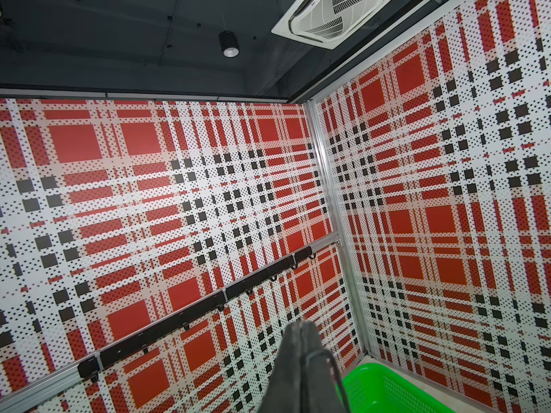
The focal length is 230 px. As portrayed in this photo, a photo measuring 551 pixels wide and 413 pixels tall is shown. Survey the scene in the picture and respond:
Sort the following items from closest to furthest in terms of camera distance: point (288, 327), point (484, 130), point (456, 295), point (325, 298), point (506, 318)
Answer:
point (288, 327) → point (484, 130) → point (506, 318) → point (456, 295) → point (325, 298)

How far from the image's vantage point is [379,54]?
656 millimetres

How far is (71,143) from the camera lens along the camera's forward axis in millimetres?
515

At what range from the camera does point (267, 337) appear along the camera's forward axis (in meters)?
0.73

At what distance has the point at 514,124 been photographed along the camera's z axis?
0.44 meters

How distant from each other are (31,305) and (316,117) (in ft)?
2.83

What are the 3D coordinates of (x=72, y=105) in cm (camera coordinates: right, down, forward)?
(-41.2, -19.4, 52.0)

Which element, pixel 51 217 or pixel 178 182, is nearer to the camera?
pixel 51 217

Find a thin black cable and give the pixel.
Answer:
[343, 392]

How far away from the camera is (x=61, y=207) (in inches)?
19.74

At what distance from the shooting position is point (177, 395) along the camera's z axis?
59.4cm

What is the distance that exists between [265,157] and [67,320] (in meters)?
0.58

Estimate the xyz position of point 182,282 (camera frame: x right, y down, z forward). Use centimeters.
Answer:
(-22.7, 17.6, 60.7)

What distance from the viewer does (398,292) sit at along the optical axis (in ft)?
2.49

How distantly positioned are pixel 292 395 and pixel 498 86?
26.63 inches

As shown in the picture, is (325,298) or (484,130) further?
(325,298)

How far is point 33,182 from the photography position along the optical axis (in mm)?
484

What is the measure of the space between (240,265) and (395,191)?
518 millimetres
